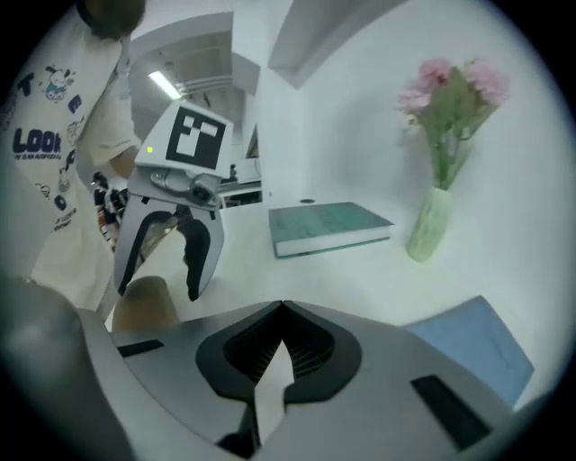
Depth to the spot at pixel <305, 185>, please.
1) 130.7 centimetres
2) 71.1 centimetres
2
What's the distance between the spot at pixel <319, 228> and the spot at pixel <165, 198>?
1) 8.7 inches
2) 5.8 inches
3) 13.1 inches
1
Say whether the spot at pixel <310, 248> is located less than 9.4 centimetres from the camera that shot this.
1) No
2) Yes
1
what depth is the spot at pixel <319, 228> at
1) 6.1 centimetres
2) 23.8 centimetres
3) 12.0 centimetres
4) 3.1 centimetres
2
